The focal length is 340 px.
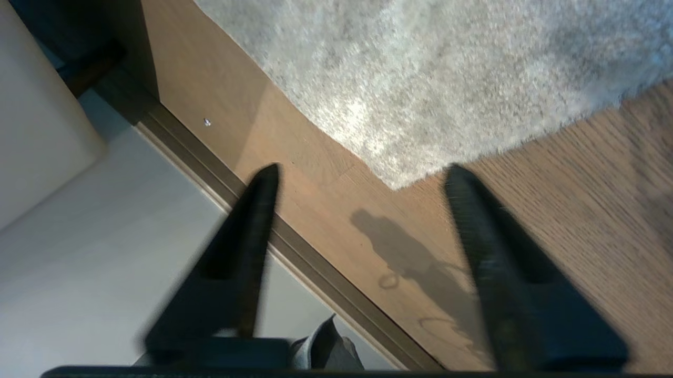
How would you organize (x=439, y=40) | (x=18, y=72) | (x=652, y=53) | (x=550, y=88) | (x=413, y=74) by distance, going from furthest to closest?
1. (x=18, y=72)
2. (x=413, y=74)
3. (x=439, y=40)
4. (x=550, y=88)
5. (x=652, y=53)

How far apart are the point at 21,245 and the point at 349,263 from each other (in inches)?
22.85

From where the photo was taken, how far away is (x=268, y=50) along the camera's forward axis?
35.0cm

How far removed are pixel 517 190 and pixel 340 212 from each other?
0.998 feet

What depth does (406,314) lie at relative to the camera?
0.705 meters

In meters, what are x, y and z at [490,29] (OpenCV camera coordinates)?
(0.089, -0.094, 0.194)

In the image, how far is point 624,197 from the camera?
22.6 cm

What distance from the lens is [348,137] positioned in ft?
1.207

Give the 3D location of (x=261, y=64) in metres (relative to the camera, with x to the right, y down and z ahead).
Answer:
(-0.085, -0.142, 0.378)

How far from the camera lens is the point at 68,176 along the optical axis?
0.618m

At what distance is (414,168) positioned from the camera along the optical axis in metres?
0.336

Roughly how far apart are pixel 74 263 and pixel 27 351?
145 millimetres

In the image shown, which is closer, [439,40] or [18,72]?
[439,40]

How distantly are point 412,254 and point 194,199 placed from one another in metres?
0.461

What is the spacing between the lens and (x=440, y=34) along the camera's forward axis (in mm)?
216

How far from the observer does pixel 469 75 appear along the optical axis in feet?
0.734

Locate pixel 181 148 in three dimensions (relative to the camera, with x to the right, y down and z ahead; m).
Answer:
(-0.327, -0.090, 0.707)

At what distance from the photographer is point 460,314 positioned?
542 mm

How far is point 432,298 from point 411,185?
279 millimetres

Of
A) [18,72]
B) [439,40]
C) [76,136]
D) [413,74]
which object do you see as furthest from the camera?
[76,136]

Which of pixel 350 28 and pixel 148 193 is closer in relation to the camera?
pixel 350 28

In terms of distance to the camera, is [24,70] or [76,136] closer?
[24,70]

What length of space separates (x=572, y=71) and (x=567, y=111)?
0.027 meters
